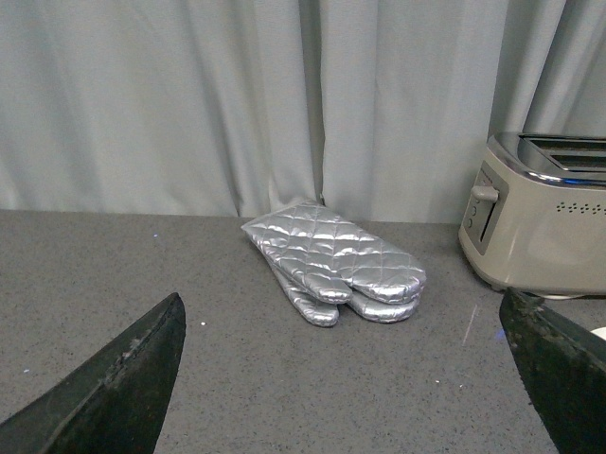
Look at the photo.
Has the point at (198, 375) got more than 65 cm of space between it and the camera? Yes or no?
No

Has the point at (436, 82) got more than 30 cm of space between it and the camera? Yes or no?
Yes

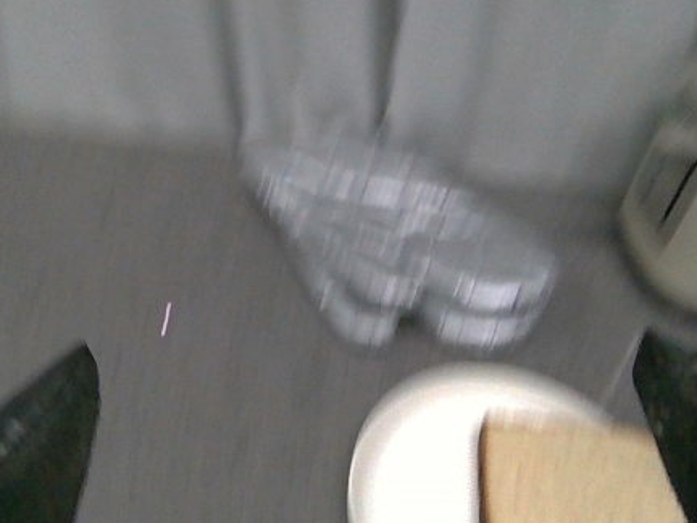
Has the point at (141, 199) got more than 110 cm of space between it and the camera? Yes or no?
No

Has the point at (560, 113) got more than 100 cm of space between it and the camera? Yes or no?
No

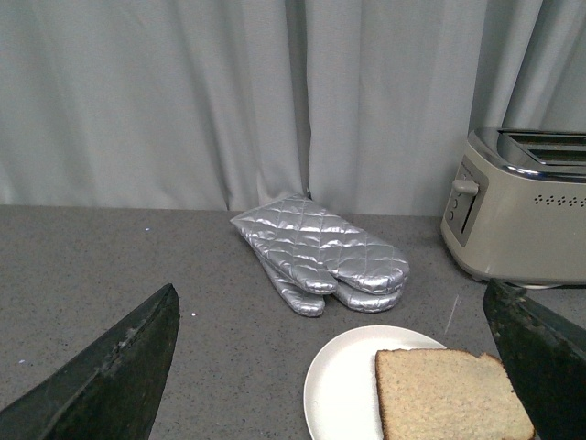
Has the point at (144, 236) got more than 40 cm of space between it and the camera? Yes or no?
Yes

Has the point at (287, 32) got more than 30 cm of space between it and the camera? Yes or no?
Yes

